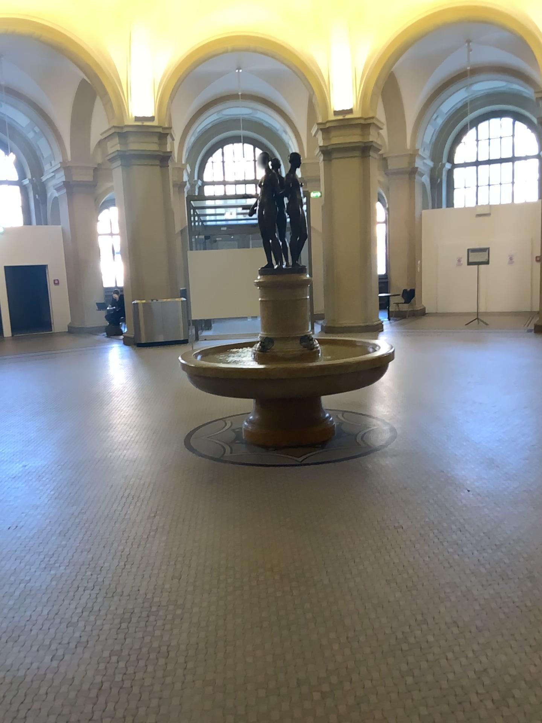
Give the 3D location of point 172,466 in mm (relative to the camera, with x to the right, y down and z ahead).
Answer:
(-769, 885, 4711)

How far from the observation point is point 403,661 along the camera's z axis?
2.31 metres

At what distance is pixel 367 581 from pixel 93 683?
1.31 meters

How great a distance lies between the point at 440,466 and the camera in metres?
4.47

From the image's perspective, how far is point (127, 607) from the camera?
109 inches

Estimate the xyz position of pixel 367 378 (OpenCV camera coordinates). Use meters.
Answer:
(0.79, 0.20, 4.89)

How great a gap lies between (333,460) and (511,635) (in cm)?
237

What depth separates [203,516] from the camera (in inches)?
147

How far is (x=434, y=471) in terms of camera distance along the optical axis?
14.3 feet

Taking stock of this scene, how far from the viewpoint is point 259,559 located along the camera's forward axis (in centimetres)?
317

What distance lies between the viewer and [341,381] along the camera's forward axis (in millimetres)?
4781

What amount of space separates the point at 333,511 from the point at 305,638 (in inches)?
52.5

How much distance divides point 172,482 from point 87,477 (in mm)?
692

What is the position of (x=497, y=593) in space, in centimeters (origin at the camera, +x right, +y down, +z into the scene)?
(104, 110, 275)

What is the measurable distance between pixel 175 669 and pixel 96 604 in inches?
26.0

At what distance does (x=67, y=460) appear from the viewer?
16.1 feet

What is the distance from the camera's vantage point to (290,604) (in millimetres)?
2725

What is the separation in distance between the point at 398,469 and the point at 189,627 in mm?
2310
